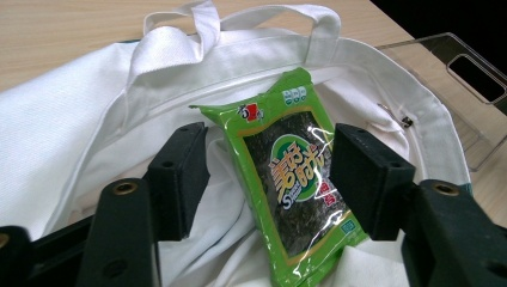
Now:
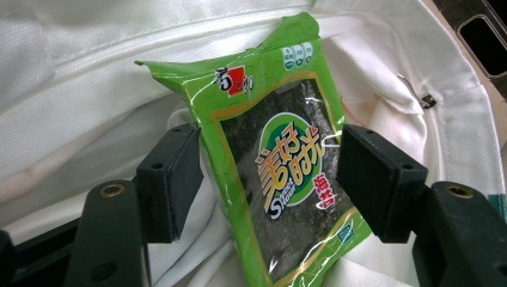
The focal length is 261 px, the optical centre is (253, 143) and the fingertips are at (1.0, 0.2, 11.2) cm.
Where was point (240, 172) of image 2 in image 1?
[258, 172]
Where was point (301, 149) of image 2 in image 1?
[304, 160]
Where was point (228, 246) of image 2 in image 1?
[255, 235]
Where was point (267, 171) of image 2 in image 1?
[278, 174]
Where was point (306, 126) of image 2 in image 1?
[307, 144]
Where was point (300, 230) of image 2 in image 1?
[308, 220]
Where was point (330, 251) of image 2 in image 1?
[336, 239]
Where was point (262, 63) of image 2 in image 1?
[269, 101]
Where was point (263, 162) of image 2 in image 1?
[275, 167]
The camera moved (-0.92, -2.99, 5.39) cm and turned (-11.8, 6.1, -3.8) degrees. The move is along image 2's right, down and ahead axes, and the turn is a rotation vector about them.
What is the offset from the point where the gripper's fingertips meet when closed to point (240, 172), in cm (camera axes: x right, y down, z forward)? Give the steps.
Match in image 1: (258, 172)
Lens distortion: small
Corrected for the turn = (258, 172) rotated by (11.8, -6.1, 3.8) degrees = (230, 117)
Parallax in y = 117 - 172 = -55 px
Pixels from centre = 117 - 143 = -26 px
Depth = (focal length × move down - pixels from centre × move ahead) / parallax = (261 × (-2.99) - (-26) × 5.39) / (-55) = (-780.39 - (-140.14)) / (-55) = -640.25 / (-55) = 11.6 cm
Right of the camera = (x - centre x) × depth / focal length = (240 - 253) × 11.6 / 261 = -0.6 cm
Down from the camera = (y - centre y) × depth / focal length = (172 - 143) × 11.6 / 261 = 1.3 cm
Offset = (right, down, depth) - fingertips = (-0.6, 1.3, 11.6) - (1.0, 0.2, 11.2) = (-1.6, 1.1, 0.4) cm
Between the fingers? maybe
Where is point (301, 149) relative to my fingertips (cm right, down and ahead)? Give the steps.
Match in image 1: (304, 160)
Lens distortion: small
Corrected for the turn = (304, 160) rotated by (11.8, -6.1, 3.8) degrees = (276, 109)
Parallax in y = 109 - 149 = -40 px
Pixels from centre = 109 - 143 = -34 px
Depth = (focal length × move down - pixels from centre × move ahead) / parallax = (261 × (-2.99) - (-34) × 5.39) / (-40) = (-780.39 - (-183.26)) / (-40) = -597.13 / (-40) = 14.9 cm
Right of the camera = (x - centre x) × depth / focal length = (301 - 253) × 14.9 / 261 = 2.7 cm
Down from the camera = (y - centre y) × depth / focal length = (149 - 143) × 14.9 / 261 = 0.3 cm
Offset = (right, down, depth) - fingertips = (2.7, 0.3, 14.9) - (1.0, 0.2, 11.2) = (1.7, 0.1, 3.7) cm
Between the fingers? no
